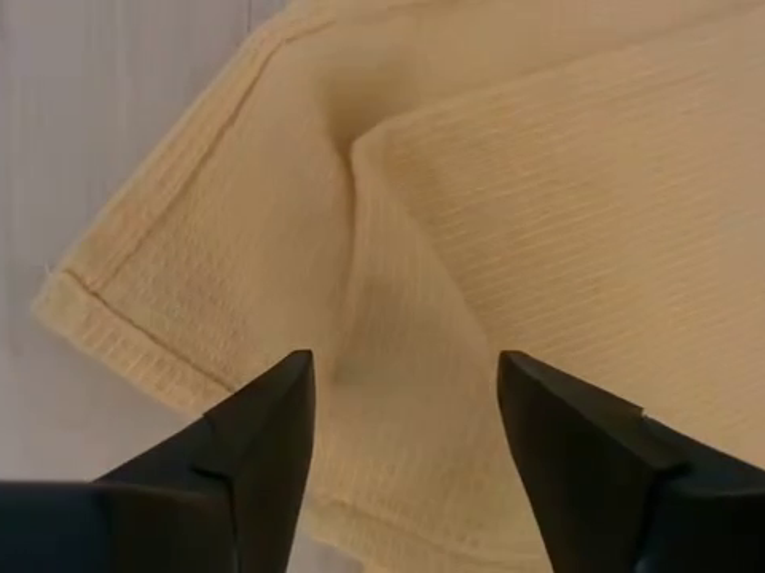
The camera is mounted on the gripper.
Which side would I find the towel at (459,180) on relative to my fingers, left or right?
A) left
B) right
B) right
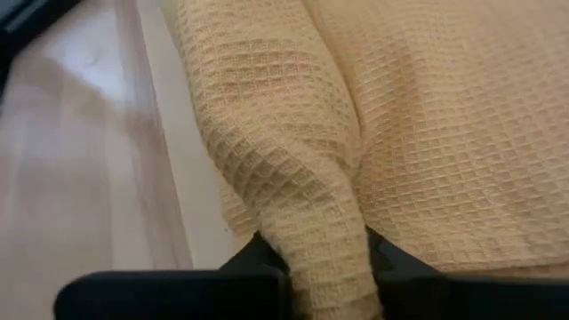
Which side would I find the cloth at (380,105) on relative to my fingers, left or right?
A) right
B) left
A) right
